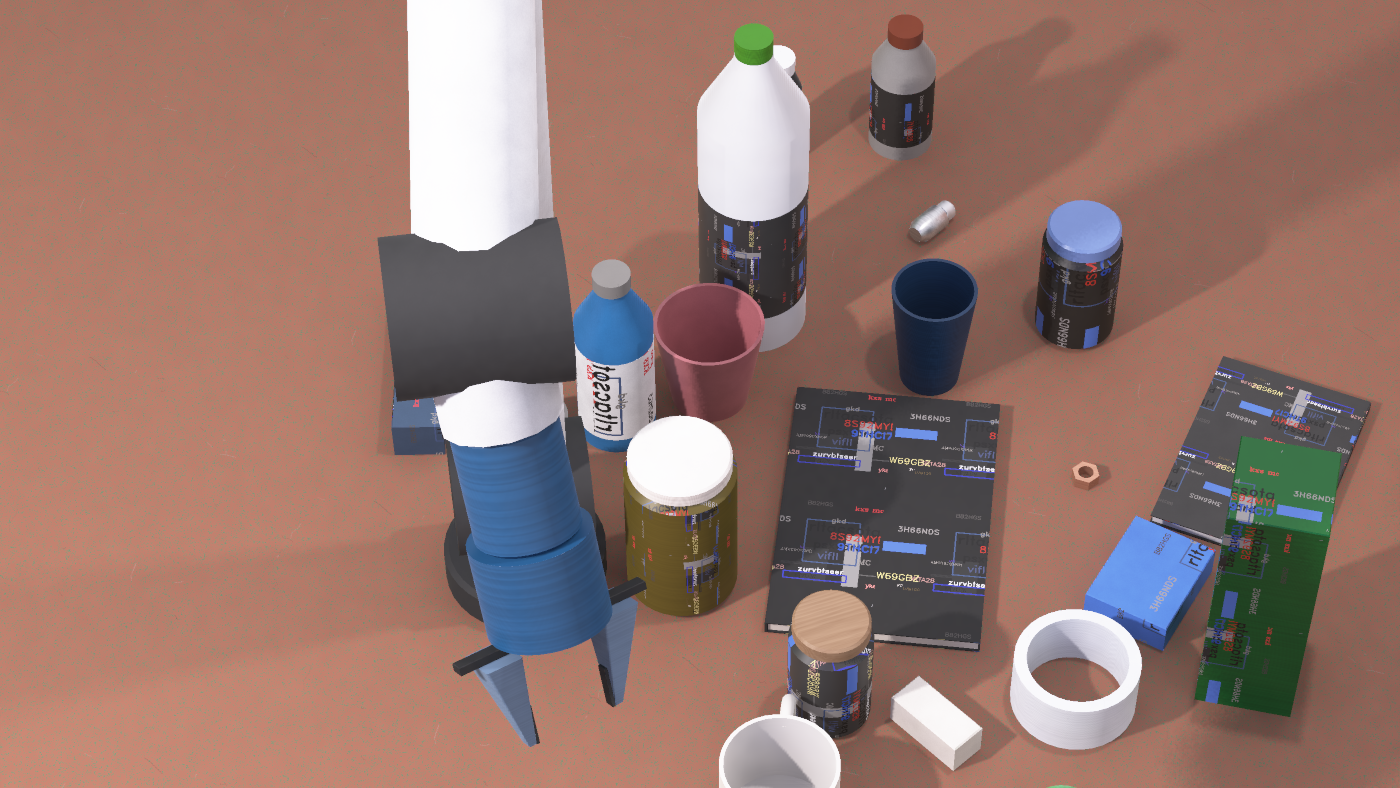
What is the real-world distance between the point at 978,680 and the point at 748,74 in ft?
1.615

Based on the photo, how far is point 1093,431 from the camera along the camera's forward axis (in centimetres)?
261.1

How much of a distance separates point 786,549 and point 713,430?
148 mm

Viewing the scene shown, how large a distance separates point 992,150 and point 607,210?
34.1 centimetres

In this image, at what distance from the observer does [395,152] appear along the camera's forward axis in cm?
282.8

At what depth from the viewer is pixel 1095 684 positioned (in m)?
2.447

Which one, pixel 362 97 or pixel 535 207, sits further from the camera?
pixel 362 97

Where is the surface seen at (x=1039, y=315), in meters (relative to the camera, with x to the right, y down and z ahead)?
(0.279, -0.064, 2.663)

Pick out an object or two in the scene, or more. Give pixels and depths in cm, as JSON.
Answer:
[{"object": "cup", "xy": [709, 348], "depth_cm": 264.7}]

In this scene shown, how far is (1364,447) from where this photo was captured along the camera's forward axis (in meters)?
2.598

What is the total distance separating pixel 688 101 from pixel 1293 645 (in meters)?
0.804

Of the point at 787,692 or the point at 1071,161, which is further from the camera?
the point at 1071,161

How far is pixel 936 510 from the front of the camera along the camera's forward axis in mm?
2544

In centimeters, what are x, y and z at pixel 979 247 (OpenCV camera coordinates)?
(23.7, -12.4, 274.6)

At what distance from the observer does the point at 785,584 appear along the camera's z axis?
2498 millimetres

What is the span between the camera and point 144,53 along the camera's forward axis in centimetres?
291.3

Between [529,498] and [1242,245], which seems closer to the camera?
[529,498]

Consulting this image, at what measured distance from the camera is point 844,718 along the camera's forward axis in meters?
2.394
